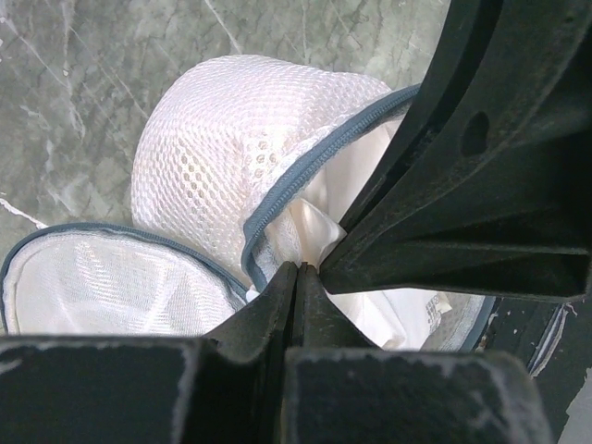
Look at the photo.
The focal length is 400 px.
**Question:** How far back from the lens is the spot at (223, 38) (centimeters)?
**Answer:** 26.5 cm

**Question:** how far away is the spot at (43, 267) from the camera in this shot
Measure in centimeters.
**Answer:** 20.4 cm

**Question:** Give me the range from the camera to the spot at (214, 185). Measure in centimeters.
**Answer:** 15.0 cm

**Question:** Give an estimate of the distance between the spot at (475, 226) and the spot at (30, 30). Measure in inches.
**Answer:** 10.7 in

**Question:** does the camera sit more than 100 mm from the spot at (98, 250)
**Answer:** yes

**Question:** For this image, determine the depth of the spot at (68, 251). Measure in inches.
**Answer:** 7.5 in

